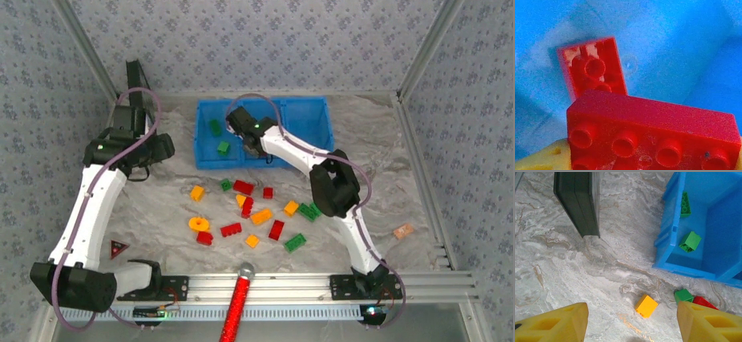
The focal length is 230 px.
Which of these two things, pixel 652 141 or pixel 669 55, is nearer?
pixel 652 141

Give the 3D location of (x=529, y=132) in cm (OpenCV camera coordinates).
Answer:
(-6.0, 2.9, 14.6)

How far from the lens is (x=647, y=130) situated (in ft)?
0.256

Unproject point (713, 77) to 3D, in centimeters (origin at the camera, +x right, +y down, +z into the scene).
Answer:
(7.5, -0.7, 19.2)

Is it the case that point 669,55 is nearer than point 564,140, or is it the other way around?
point 564,140

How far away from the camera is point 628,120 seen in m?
0.079

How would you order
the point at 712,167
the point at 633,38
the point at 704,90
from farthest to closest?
the point at 704,90
the point at 633,38
the point at 712,167

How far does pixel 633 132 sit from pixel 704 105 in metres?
0.115

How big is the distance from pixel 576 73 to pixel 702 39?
12.4 cm

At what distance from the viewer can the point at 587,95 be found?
93mm

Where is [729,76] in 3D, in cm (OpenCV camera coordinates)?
(8.3, -0.7, 18.0)

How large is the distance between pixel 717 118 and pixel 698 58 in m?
0.128

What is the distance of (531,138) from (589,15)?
0.086m

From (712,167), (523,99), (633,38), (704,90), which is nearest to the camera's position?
(712,167)

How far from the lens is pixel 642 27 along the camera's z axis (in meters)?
0.170

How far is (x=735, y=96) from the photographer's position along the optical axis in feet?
0.539

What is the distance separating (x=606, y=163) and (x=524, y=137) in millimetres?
79

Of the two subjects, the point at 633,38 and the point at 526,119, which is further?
the point at 633,38

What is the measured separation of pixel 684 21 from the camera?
0.615 ft

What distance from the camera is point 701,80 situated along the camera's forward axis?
19.9cm

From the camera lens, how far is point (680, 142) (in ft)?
0.250

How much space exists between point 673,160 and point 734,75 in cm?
12.7

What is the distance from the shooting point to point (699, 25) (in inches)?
7.70
